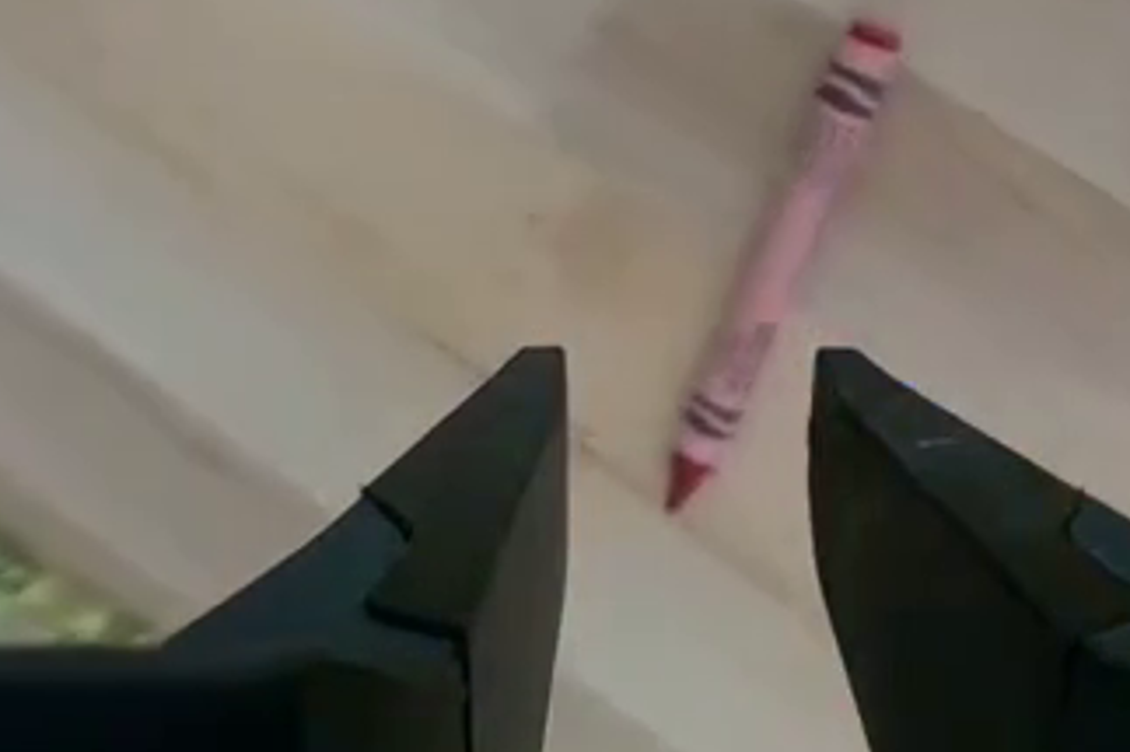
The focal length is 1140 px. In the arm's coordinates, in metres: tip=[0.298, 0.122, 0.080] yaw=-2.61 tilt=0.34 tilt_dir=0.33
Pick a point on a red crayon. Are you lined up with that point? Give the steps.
Red crayon: pixel (862, 71)
Going straight down, the gripper lands at: (839, 192)
Error right in the picture: about 0.003 m
Error up in the picture: about 0.020 m
Picture right, in the arm's axes = (cos(yaw), sin(yaw)) = (cos(-2.61), sin(-2.61)) = (-0.862, -0.507)
Picture up, in the arm's axes = (-sin(yaw), cos(yaw)) = (0.507, -0.862)
Move = error right * picture right + error up * picture up = 0.003 * (-0.862, -0.507) + 0.020 * (0.507, -0.862) = (0.008, -0.019) m
New position = tip + move = (0.298, 0.122) + (0.008, -0.019) = (0.306, 0.103) m
Distance to move = sqrt(0.008^2 + (-0.019)^2) = 0.021 m
Lined up (within 0.02 m)? 0.021 >= 0.02, so no
